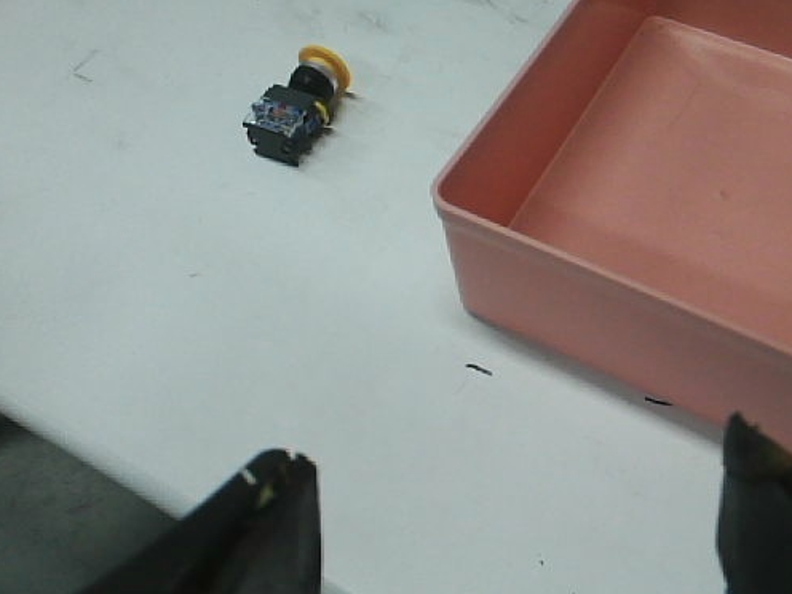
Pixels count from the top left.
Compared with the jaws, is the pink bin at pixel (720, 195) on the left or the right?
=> right
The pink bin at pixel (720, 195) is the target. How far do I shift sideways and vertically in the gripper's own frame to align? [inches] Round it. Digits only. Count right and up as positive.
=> [5, -2]
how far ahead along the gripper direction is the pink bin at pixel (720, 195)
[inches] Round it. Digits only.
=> 15
